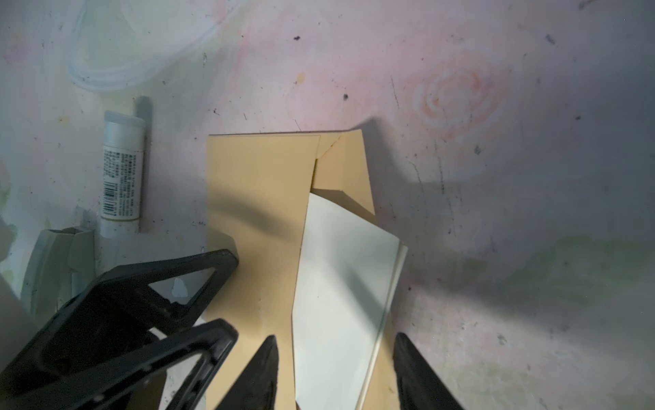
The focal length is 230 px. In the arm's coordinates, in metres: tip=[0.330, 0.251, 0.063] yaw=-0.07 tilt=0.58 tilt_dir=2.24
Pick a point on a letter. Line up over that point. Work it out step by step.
Letter: pixel (340, 284)
Where the gripper would land: (352, 316)
Gap right in the image ≈ -0.008 m
Gap up in the image ≈ 0.013 m
Image right, in the arm's axes = (cos(yaw), sin(yaw)) = (cos(-0.07), sin(-0.07)) = (0.998, -0.070)
Image up, in the arm's axes = (-sin(yaw), cos(yaw)) = (0.070, 0.998)
Move = gap right · image right + gap up · image up = -0.008 · (0.998, -0.070) + 0.013 · (0.070, 0.998) = (-0.007, 0.014) m
New position = tip + move = (0.330, 0.251) + (-0.007, 0.014) = (0.323, 0.265) m
Length of the move = √((-0.007)² + 0.014²) = 0.016 m
Lined up before the move (within 0.02 m)? 0.016 < 0.02, so yes
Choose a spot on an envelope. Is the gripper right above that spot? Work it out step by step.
Envelope: pixel (255, 199)
Where the gripper would land: (352, 316)
Gap right in the image ≈ -0.077 m
Gap up in the image ≈ 0.058 m
Image right, in the arm's axes = (cos(yaw), sin(yaw)) = (cos(-0.07), sin(-0.07)) = (0.998, -0.070)
Image up, in the arm's axes = (-sin(yaw), cos(yaw)) = (0.070, 0.998)
Move = gap right · image right + gap up · image up = -0.077 · (0.998, -0.070) + 0.058 · (0.070, 0.998) = (-0.073, 0.063) m
New position = tip + move = (0.330, 0.251) + (-0.073, 0.063) = (0.257, 0.314) m
Length of the move = √((-0.073)² + 0.063²) = 0.096 m
Lined up (within 0.02 m)? 0.096 ≥ 0.02, so no
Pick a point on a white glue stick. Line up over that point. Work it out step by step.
White glue stick: pixel (120, 166)
Where the gripper would land: (352, 316)
Gap right in the image ≈ -0.194 m
Gap up in the image ≈ 0.083 m
Image right, in the arm's axes = (cos(yaw), sin(yaw)) = (cos(-0.07), sin(-0.07)) = (0.998, -0.070)
Image up, in the arm's axes = (-sin(yaw), cos(yaw)) = (0.070, 0.998)
Move = gap right · image right + gap up · image up = -0.194 · (0.998, -0.070) + 0.083 · (0.070, 0.998) = (-0.188, 0.096) m
New position = tip + move = (0.330, 0.251) + (-0.188, 0.096) = (0.142, 0.347) m
Length of the move = √((-0.188)² + 0.096²) = 0.211 m
Lined up before the move (within 0.02 m)? 0.211 ≥ 0.02, so no
